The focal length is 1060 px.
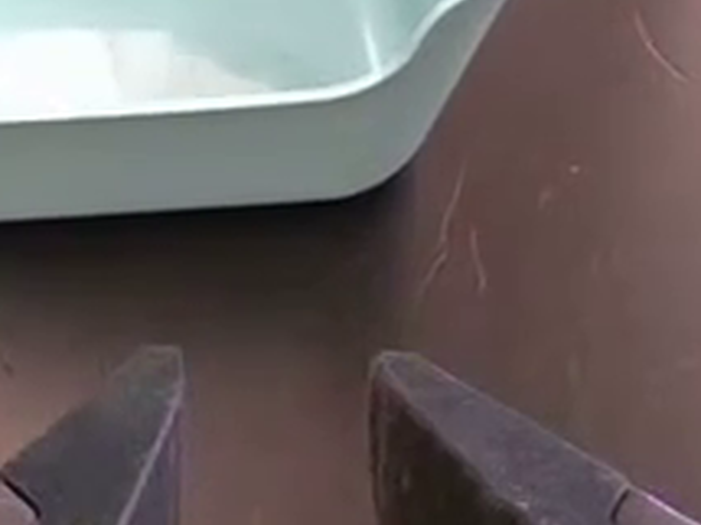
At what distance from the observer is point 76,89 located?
245 mm

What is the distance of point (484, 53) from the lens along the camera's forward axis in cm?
27.1

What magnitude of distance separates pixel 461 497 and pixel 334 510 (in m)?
0.13

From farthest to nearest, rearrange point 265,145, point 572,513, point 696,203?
point 696,203 > point 265,145 > point 572,513

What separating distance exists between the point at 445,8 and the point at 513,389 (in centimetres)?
8.5

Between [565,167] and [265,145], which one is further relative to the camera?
[565,167]

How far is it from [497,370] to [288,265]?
0.05 metres

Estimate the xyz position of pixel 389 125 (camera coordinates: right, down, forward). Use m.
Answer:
(0.007, -0.026, 0.206)

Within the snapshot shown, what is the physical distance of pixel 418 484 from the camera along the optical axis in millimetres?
91

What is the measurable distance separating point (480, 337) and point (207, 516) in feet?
0.23

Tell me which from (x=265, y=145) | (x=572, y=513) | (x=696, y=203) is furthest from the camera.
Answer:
(x=696, y=203)

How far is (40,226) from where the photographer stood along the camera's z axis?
0.23m

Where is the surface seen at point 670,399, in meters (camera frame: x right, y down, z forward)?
(0.062, 0.027, 0.223)

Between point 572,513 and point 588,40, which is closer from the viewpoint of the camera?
point 572,513

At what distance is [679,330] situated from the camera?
0.23 m

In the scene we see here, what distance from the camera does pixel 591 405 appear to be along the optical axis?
21.9 centimetres

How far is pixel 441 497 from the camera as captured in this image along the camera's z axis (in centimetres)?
8.6

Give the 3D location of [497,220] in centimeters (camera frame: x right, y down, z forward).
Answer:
(3.2, -1.0, 24.5)

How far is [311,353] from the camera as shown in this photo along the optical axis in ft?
0.73

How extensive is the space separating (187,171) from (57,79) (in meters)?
0.06

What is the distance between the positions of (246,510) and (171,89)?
103 millimetres

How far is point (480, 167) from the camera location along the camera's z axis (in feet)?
0.83

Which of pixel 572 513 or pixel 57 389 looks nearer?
pixel 572 513
